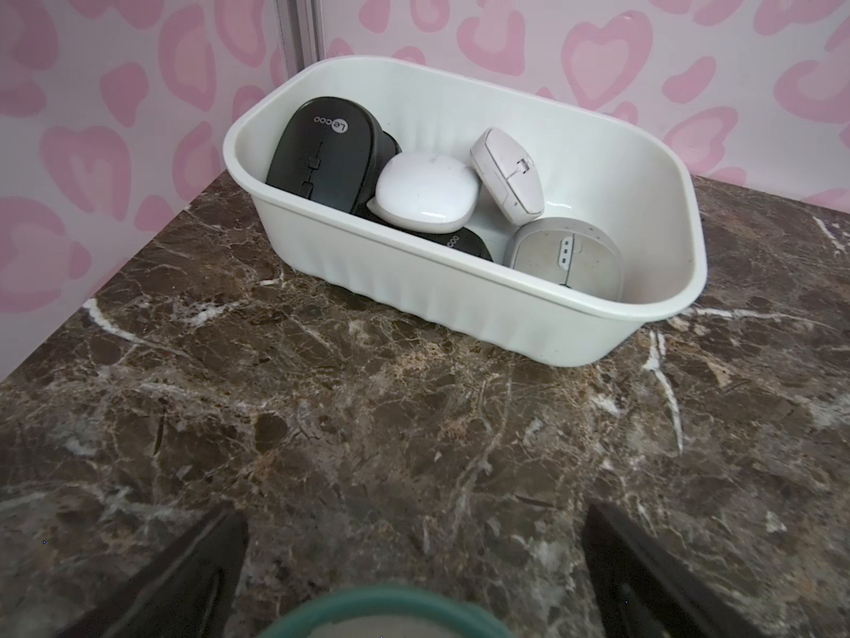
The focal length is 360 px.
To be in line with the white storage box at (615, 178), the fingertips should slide 13.9 cm to the right.
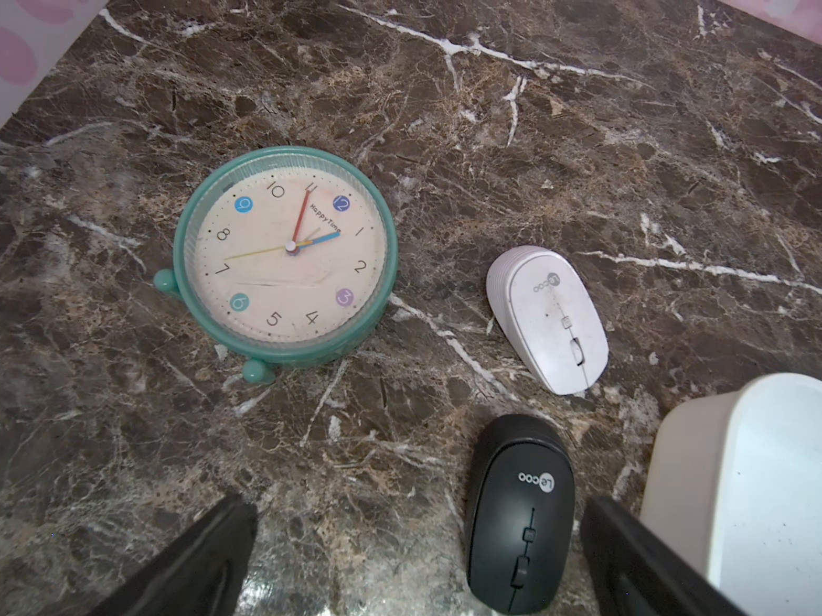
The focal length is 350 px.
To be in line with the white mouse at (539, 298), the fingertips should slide 7.6 cm to the right.
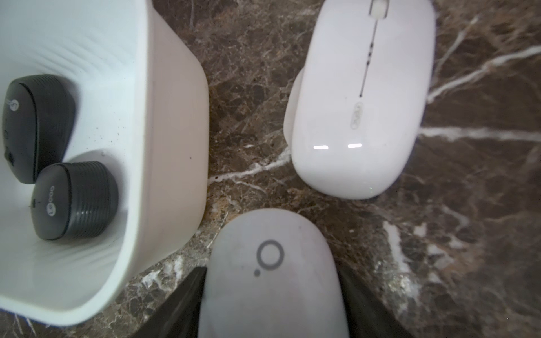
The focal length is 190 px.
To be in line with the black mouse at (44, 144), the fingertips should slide 20.3 cm to the left.
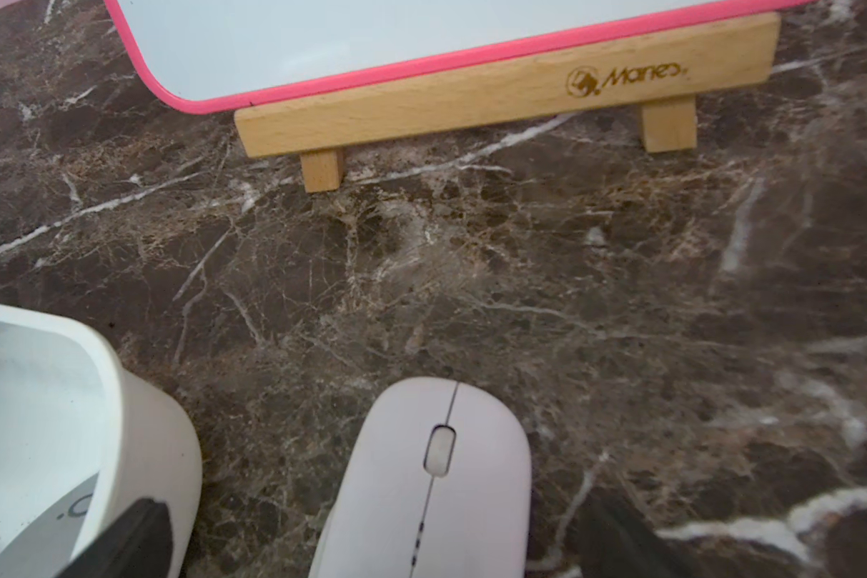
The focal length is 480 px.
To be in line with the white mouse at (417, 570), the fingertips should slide 1.3 cm to the right.
